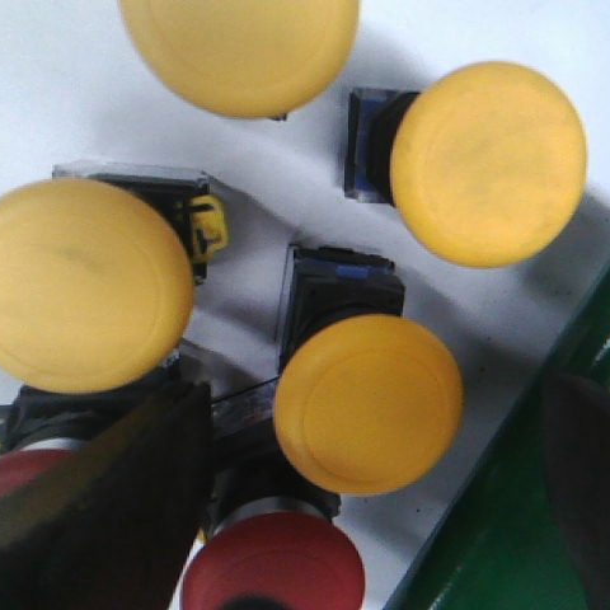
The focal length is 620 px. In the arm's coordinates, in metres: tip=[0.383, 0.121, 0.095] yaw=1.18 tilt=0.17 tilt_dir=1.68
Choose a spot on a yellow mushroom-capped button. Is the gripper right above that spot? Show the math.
Yellow mushroom-capped button: pixel (369, 400)
Spot straight below the gripper: (367, 431)
Offset right in the picture ≈ 0.000 m
Offset up in the picture ≈ 0.006 m
Picture right, in the arm's axes = (cos(yaw), sin(yaw)) = (cos(1.18), sin(1.18)) = (0.381, 0.925)
Picture up, in the arm's axes = (-sin(yaw), cos(yaw)) = (-0.925, 0.381)
Move = offset right × picture right + offset up × picture up = 0.000 × (0.381, 0.925) + 0.006 × (-0.925, 0.381) = (-0.006, 0.002) m
Target = tip + move = (0.383, 0.121) + (-0.006, 0.002) = (0.377, 0.123) m
Length of the move = √((-0.006)² + 0.002²) = 0.006 m
Lined up (within 0.02 m)? 0.006 < 0.02, so yes
